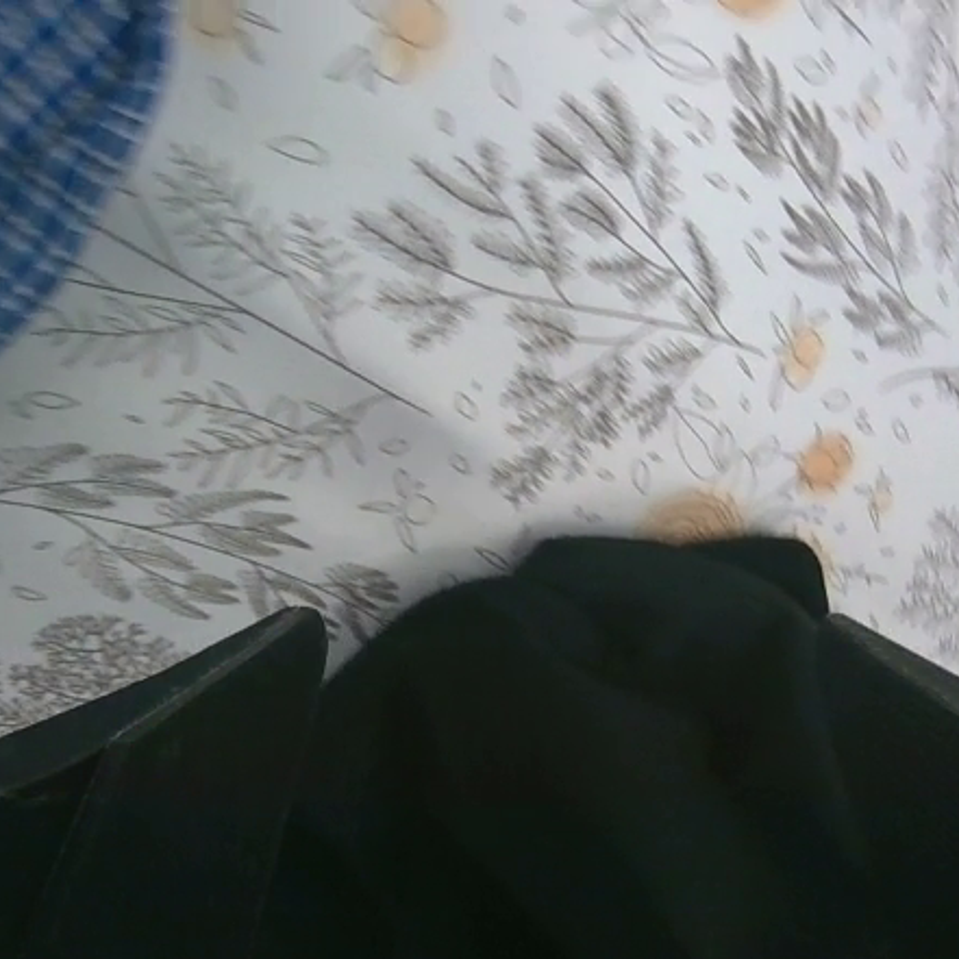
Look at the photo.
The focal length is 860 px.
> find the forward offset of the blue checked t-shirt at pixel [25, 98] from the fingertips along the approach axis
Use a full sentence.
In the pointing direction, the distance still to close between the jaws and the blue checked t-shirt is 6.1 cm.
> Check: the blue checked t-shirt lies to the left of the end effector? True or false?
true
